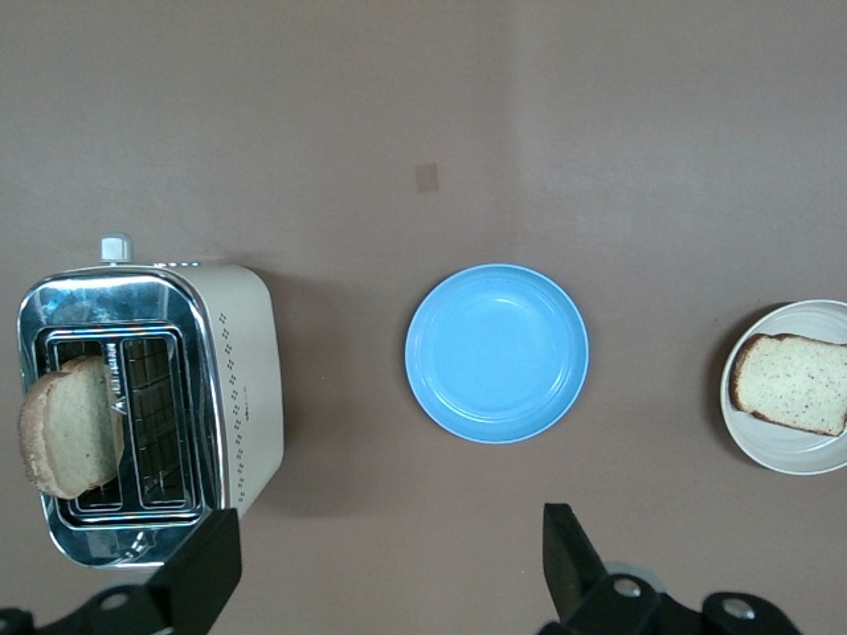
### Between the toaster and the slice at (789, 377), what's closest to the camera?
A. the slice
B. the toaster
B

### is the blue plate over 90mm wide
A. Yes
B. No
A

### How far apart, point to point, are the toaster at (183, 331) and the blue plate at (498, 338)?
A. 178mm
B. 320mm
B

